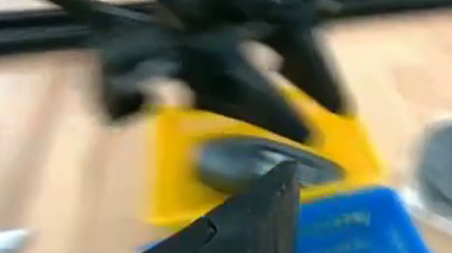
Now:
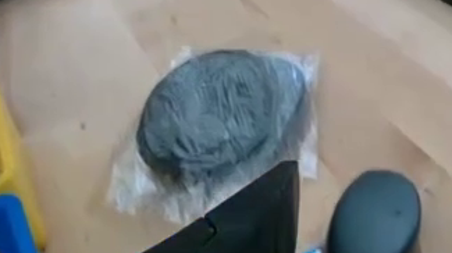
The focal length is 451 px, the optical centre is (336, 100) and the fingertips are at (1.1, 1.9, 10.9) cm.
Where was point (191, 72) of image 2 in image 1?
out of view
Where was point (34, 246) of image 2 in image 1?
[412, 225]
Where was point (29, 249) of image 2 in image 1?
[409, 227]
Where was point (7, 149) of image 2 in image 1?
[377, 155]
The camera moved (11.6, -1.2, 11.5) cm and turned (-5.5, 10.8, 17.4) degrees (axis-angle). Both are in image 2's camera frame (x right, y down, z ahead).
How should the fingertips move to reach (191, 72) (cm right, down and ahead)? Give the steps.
Same point in image 1: out of view, so can't triangulate
Depth by eye ≈ 27.8 cm
Right of the camera = (x − centre x) × depth / focal length = (191 − 336) × 27.8 / 451 = -8.9 cm
Down from the camera = (y − centre y) × depth / focal length = (72 − 100) × 27.8 / 451 = -1.7 cm
Offset = (right, down, depth) − fingertips = (-8.9, -1.7, 27.8) − (1.1, 1.9, 10.9) = (-10.0, -3.6, 16.9) cm
Is that point where the fingertips would close? no
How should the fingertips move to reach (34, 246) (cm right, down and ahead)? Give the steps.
Same point in image 1: (412, 225)
Lens distortion: small
Corrected for the turn = (412, 225) rotated by (5.5, -10.8, -17.4) degrees = (353, 163)
Parallax in x = 353 − 34 = 319 px
Pixels from centre = 353 − 336 = 17 px
Depth = (focal length × move right − pixels from centre × move ahead) / parallax = (451 × 11.6 − 17 × 11.5) / 319 = (5231.6 − 195.5) / 319 = 5036.1 / 319 = 15.8 cm
Right of the camera = (x − centre x) × depth / focal length = (34 − 336) × 15.8 / 451 = -10.6 cm
Down from the camera = (y − centre y) × depth / focal length = (246 − 100) × 15.8 / 451 = 5.1 cm
Offset = (right, down, depth) − fingertips = (-10.6, 5.1, 15.8) − (1.1, 1.9, 10.9) = (-11.7, 3.2, 4.9) cm
Is that point where the fingertips would close? no
